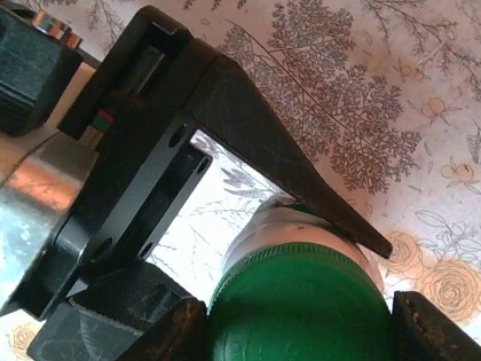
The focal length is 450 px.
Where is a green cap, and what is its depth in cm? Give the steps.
Location: (297, 330)
Endpoints: (207, 340), (392, 340)
Size in the image = 392 - 207 = 185 px
Real size: about 3.6 cm
Depth = focal length * real size / size in the image = 450 * 3.6 / 185 = 8.8 cm
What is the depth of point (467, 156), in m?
0.289
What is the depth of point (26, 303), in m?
0.135
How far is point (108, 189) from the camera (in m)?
0.121
